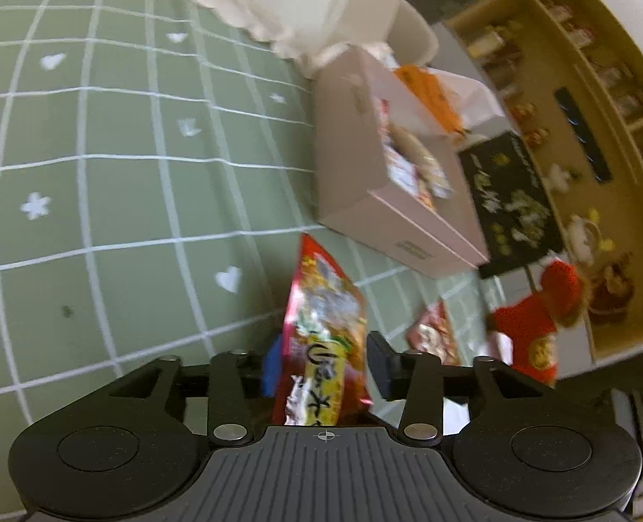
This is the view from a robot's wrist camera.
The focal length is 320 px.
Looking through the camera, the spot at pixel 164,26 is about seven inches away.
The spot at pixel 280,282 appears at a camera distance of eight inches.
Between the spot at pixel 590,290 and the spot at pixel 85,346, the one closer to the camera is the spot at pixel 85,346.
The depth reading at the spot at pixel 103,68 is six inches.
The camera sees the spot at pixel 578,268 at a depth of forty-three inches.
